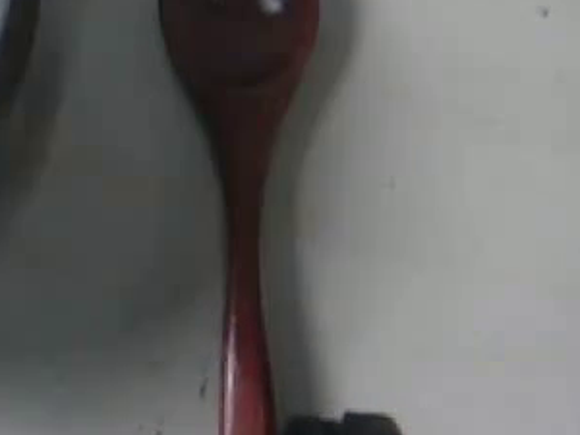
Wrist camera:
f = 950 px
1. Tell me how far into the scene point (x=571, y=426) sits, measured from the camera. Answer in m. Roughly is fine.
0.21
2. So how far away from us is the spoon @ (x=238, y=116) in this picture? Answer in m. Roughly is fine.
0.23
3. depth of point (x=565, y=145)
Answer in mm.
237
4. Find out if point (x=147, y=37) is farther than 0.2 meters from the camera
yes
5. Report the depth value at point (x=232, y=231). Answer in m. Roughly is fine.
0.23
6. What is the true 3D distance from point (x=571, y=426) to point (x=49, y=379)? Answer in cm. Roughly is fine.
12
